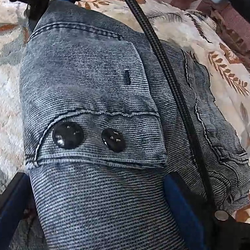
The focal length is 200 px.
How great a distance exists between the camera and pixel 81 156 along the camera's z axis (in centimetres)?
9.3

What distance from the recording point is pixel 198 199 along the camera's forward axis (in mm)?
88

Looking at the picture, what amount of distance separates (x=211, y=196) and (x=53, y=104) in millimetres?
116

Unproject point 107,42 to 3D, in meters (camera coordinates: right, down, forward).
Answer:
(-0.012, -0.062, 0.144)

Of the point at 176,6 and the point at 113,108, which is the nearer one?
the point at 113,108

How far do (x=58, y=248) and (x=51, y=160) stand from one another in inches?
1.67

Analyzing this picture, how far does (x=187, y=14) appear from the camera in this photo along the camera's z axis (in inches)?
24.40

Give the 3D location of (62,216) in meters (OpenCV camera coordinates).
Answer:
(-0.026, 0.041, 0.080)

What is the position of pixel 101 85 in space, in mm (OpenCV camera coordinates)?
(-14, -24, 120)

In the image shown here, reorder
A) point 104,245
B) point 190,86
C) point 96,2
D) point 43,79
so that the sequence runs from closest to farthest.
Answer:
point 104,245 < point 43,79 < point 190,86 < point 96,2

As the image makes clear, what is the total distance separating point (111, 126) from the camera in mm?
108

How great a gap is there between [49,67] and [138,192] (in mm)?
91

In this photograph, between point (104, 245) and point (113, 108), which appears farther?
point (113, 108)

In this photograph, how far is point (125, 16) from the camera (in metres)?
0.284

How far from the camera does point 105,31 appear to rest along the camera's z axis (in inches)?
5.85

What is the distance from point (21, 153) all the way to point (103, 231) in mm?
77

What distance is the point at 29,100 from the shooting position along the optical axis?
0.105 meters

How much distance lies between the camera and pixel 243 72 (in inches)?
20.11

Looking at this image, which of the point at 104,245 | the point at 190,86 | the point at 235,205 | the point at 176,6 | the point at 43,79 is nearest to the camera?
the point at 104,245

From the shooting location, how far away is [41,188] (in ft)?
0.288

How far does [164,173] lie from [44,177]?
2.69 inches

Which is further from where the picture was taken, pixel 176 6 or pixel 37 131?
pixel 176 6

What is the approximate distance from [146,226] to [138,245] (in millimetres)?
11
